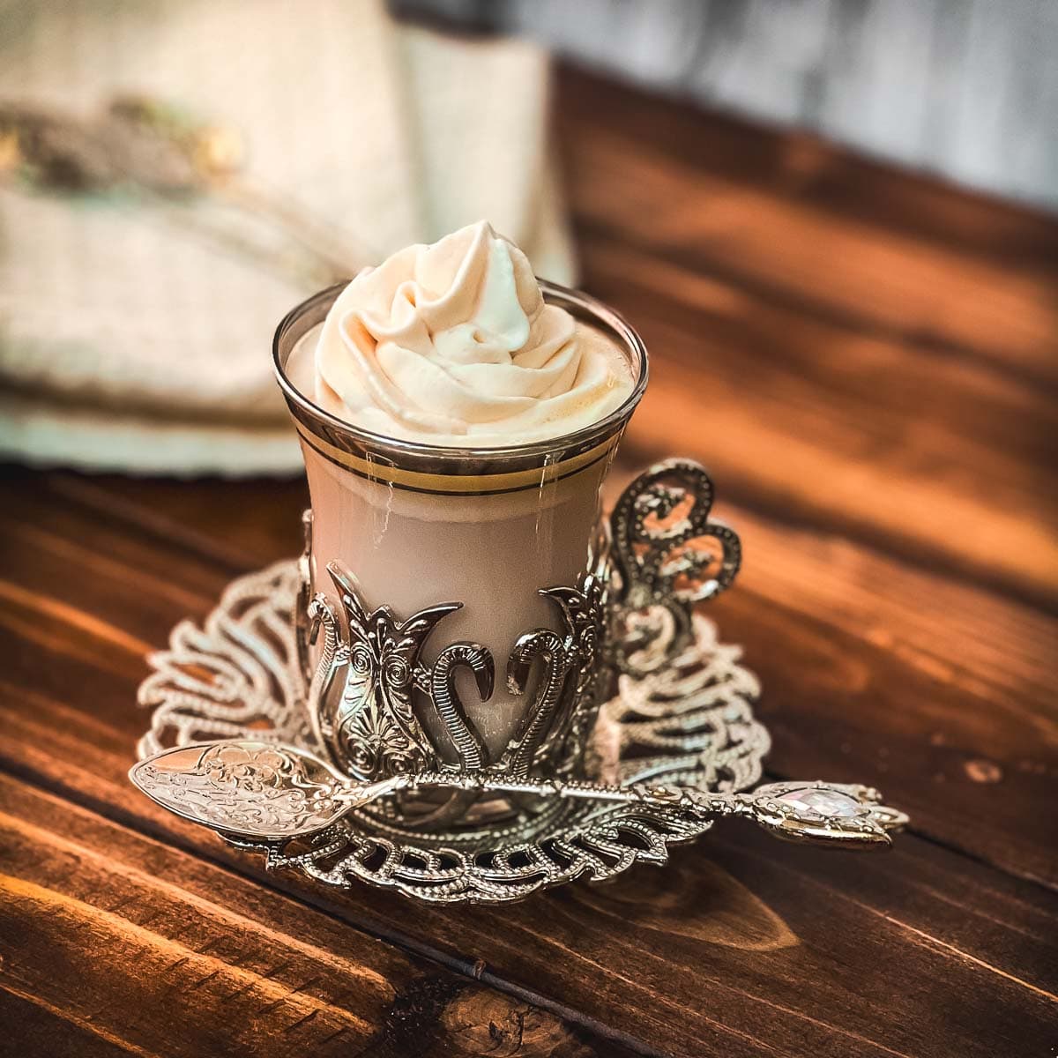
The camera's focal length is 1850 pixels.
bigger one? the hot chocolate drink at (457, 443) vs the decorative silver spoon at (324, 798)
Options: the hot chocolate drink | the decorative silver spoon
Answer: the decorative silver spoon
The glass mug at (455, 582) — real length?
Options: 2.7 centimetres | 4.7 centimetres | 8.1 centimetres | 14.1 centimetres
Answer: 8.1 centimetres
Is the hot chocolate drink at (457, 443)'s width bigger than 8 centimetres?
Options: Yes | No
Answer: No
